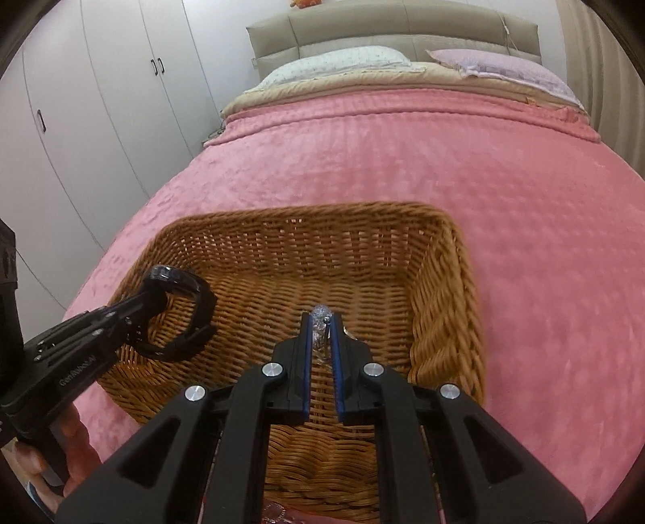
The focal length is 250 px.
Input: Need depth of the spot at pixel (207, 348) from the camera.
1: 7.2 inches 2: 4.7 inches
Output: 1: 7.2 inches
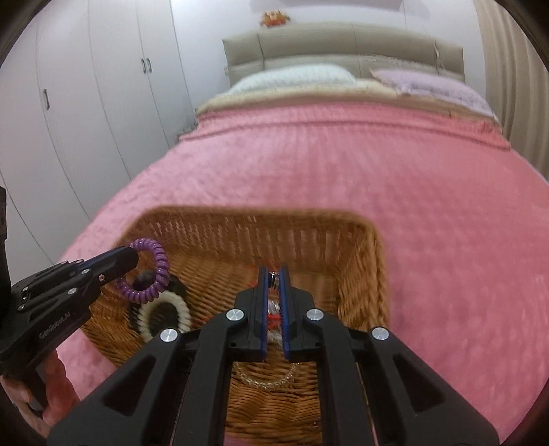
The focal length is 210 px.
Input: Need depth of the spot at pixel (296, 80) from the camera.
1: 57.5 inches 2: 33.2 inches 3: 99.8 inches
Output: 2: 33.2 inches
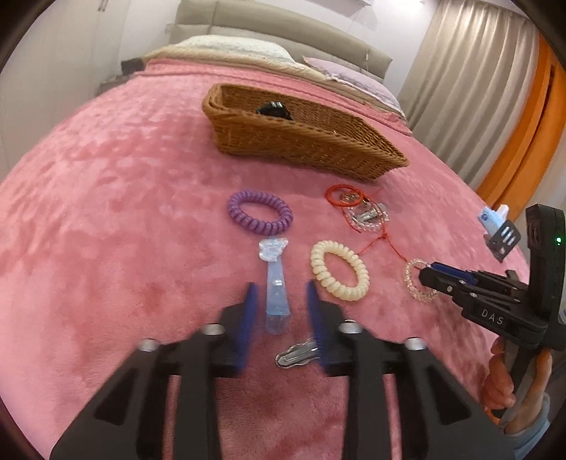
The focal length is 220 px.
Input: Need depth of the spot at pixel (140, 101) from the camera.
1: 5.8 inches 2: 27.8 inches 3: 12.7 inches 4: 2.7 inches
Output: 3: 12.7 inches
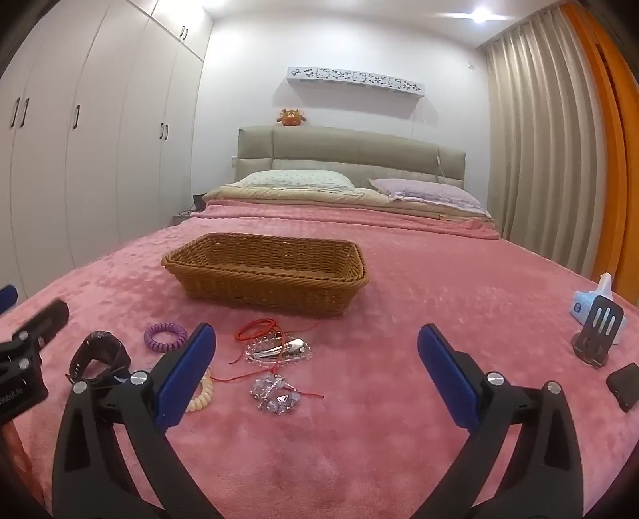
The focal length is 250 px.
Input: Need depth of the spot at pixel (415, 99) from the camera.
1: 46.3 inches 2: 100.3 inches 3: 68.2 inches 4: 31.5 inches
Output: 3: 68.2 inches
